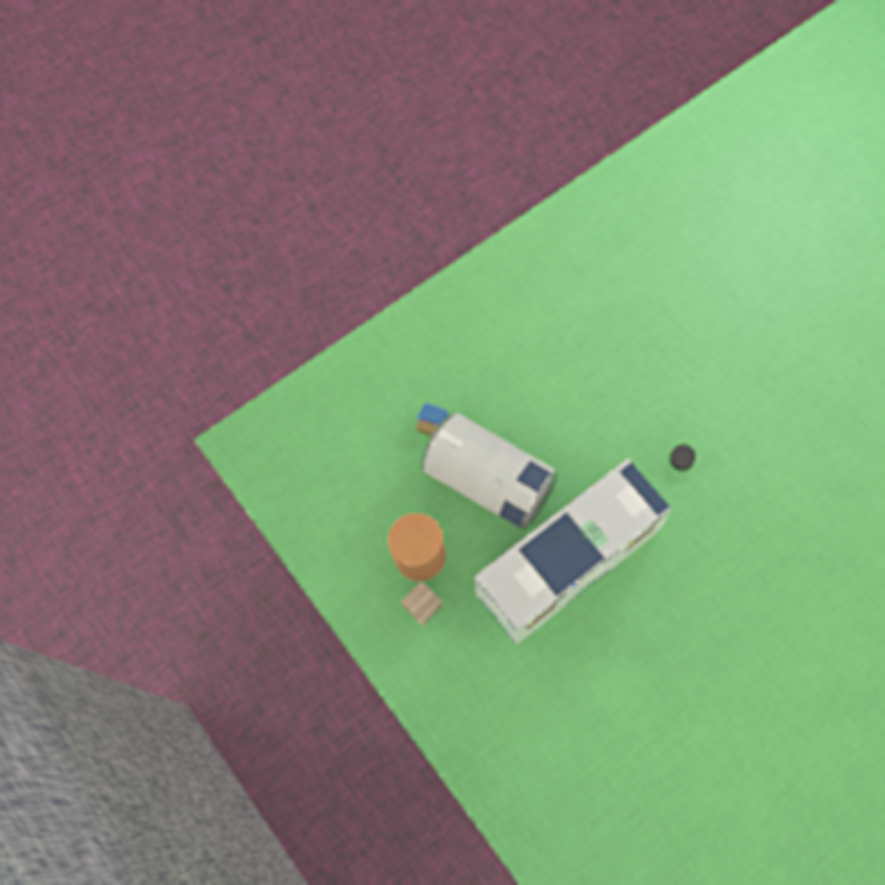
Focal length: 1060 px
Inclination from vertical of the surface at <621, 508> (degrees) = 90
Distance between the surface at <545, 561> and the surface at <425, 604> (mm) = 129
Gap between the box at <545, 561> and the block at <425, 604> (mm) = 34
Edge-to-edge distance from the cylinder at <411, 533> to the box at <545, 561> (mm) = 43
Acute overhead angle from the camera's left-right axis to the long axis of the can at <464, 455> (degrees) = 33
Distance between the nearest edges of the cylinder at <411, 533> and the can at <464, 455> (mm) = 44
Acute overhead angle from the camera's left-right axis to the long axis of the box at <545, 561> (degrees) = 37
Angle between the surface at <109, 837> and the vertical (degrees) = 0
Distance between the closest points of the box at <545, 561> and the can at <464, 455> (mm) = 17
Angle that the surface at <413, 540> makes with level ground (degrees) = 0
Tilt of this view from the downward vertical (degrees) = 20
